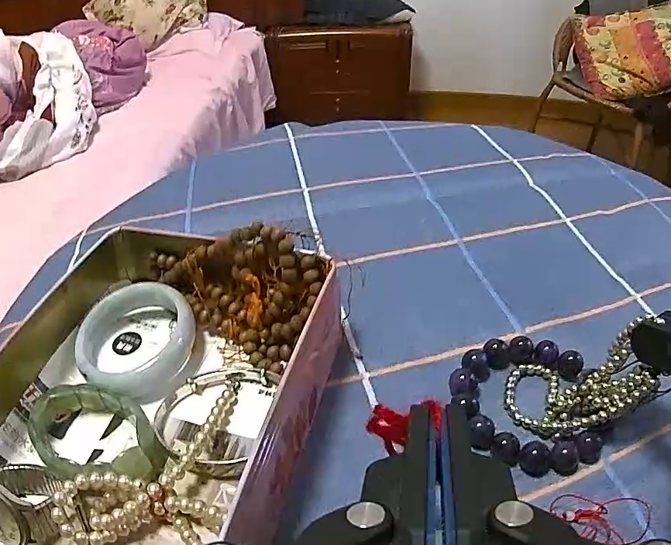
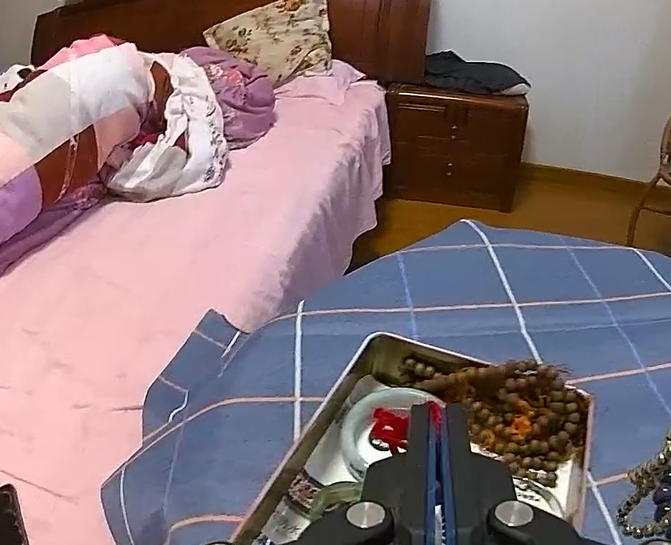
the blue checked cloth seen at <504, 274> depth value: 42.0 centimeters
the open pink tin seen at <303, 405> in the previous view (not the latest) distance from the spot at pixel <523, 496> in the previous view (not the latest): 10.2 centimeters
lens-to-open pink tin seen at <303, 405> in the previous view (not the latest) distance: 19.8 centimeters
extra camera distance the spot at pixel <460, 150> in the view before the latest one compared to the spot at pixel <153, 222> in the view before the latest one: 6.5 centimeters
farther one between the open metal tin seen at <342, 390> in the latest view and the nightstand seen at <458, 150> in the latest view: The nightstand
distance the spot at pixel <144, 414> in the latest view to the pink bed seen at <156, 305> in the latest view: 21.1 centimeters
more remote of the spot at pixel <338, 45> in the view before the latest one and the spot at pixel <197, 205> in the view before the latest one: The spot at pixel <338, 45> in the view before the latest one
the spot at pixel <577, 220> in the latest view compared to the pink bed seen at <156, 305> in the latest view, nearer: The pink bed seen at <156, 305> in the latest view
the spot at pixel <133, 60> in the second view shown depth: 92.8 centimeters
